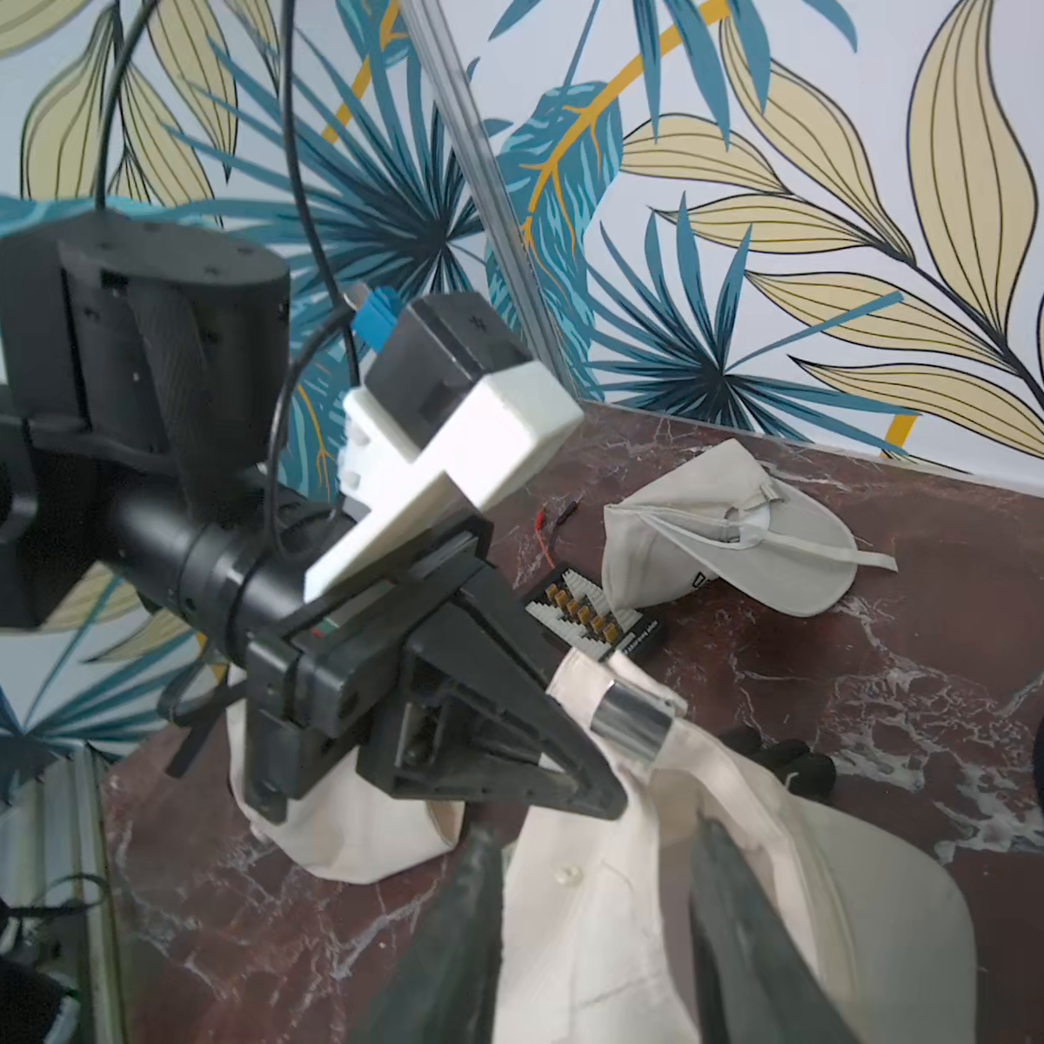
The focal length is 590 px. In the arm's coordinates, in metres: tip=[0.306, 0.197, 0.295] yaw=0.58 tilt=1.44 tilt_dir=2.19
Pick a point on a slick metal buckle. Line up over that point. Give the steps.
Slick metal buckle: pixel (630, 719)
Going straight down, the gripper lands: below the image
Offset right in the image ≈ -0.004 m
Offset up in the image ≈ 0.061 m
Image right, in the arm's axes = (cos(yaw), sin(yaw)) = (cos(0.58), sin(0.58)) = (0.836, 0.548)
Image up, in the arm's axes = (-sin(yaw), cos(yaw)) = (-0.548, 0.836)
Move = offset right × image right + offset up × image up = -0.004 × (0.836, 0.548) + 0.061 × (-0.548, 0.836) = (-0.037, 0.049) m
Goal = tip + move = (0.306, 0.197) + (-0.037, 0.049) = (0.269, 0.246) m
Length of the move = √((-0.037)² + 0.049²) = 0.061 m
Lined up to begin with (within 0.02 m)? 0.061 ≥ 0.02, so no
